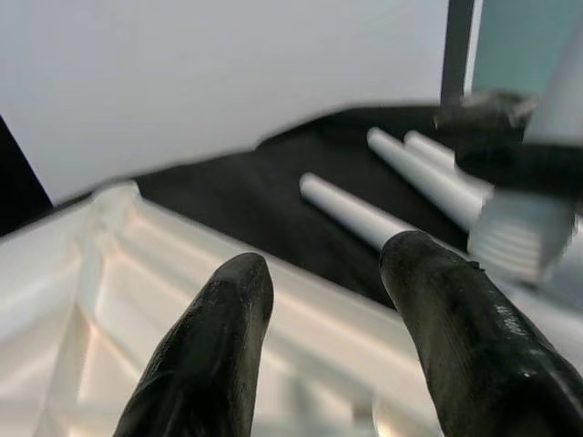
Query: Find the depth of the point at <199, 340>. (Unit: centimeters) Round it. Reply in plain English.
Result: Looking through the camera, the point at <199, 340> is about 6 centimeters away.
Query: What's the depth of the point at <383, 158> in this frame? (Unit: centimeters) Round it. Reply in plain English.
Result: The point at <383, 158> appears at a camera distance of 45 centimeters.
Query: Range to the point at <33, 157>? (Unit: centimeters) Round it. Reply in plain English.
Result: The point at <33, 157> appears at a camera distance of 55 centimeters.
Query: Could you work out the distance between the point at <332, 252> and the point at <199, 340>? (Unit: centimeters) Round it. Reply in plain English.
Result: In the real scene, the point at <332, 252> and the point at <199, 340> are separated by 26 centimeters, point to point.
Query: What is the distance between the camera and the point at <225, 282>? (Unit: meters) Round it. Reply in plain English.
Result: Looking through the camera, the point at <225, 282> is about 0.08 meters away.
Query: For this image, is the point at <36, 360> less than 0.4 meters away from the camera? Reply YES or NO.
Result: YES.
